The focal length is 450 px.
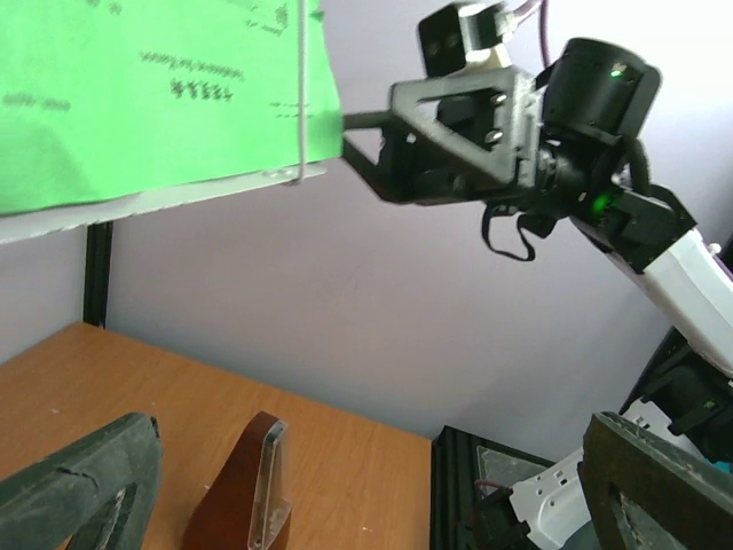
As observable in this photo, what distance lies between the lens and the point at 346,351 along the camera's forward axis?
0.825m

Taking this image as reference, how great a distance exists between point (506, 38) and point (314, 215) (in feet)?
1.628

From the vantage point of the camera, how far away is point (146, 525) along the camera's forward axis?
8.9 cm

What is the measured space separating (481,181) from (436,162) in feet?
0.188

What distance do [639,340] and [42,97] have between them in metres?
0.862

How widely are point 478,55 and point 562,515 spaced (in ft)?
1.528

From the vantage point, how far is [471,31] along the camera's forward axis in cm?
28.5

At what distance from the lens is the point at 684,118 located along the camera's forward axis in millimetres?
622

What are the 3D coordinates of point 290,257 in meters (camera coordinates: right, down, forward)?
(-0.126, -0.033, 0.782)

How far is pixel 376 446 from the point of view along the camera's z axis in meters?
0.761

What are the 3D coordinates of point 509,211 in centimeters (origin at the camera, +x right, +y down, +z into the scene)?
(10.8, -4.8, 32.9)

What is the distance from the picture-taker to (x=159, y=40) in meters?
0.138

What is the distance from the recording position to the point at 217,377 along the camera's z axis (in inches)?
31.76

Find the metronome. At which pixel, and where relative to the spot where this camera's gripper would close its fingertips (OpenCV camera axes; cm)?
(245, 492), offset (-12.2, 18.8, 36.5)

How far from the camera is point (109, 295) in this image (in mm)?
870

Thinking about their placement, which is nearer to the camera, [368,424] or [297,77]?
[297,77]

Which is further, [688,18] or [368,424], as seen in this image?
[368,424]

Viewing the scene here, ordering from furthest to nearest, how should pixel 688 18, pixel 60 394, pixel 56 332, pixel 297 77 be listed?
pixel 56 332
pixel 60 394
pixel 688 18
pixel 297 77
